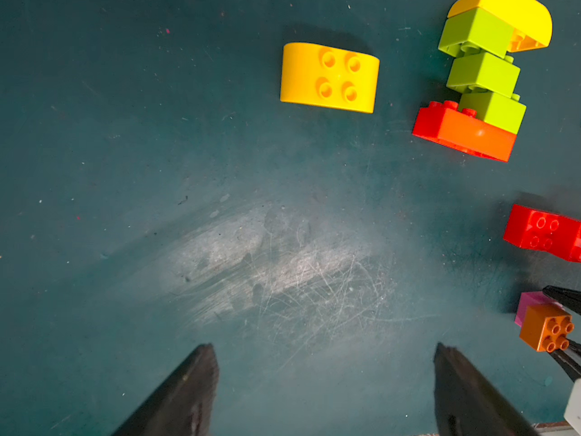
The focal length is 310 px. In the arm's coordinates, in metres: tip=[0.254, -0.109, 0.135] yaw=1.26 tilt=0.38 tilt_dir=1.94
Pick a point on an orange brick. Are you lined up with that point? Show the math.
Orange brick: at (548, 325)
Going straight down, the gripper lands at: (273, 228)
Error right in the picture ≈ 0.224 m
Error up in the picture ≈ -0.094 m
Picture right, in the arm's axes = (cos(yaw), sin(yaw)) = (cos(1.26), sin(1.26)) = (0.306, 0.952)
Picture up, in the arm's axes = (-sin(yaw), cos(yaw)) = (-0.952, 0.306)
Move = error right · picture right + error up · picture up = 0.224 · (0.306, 0.952) + (-0.094) · (-0.952, 0.306) = (0.158, 0.184) m
Goal = tip + move = (0.254, -0.109) + (0.158, 0.184) = (0.412, 0.075) m
Length of the move = √(0.158² + 0.184²) = 0.243 m
Lined up (within 0.02 m)? 0.243 ≥ 0.02, so no
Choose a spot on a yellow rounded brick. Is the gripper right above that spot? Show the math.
Yellow rounded brick: at (328, 76)
Going straight down, the gripper lands at: (273, 228)
Error right in the picture ≈ 0.034 m
Error up in the picture ≈ 0.093 m
Picture right, in the arm's axes = (cos(yaw), sin(yaw)) = (cos(1.26), sin(1.26)) = (0.306, 0.952)
Picture up, in the arm's axes = (-sin(yaw), cos(yaw)) = (-0.952, 0.306)
Move = error right · picture right + error up · picture up = 0.034 · (0.306, 0.952) + 0.093 · (-0.952, 0.306) = (-0.078, 0.061) m
Goal = tip + move = (0.254, -0.109) + (-0.078, 0.061) = (0.176, -0.048) m
Length of the move = √((-0.078)² + 0.061²) = 0.099 m
Lined up (within 0.02 m)? 0.099 ≥ 0.02, so no
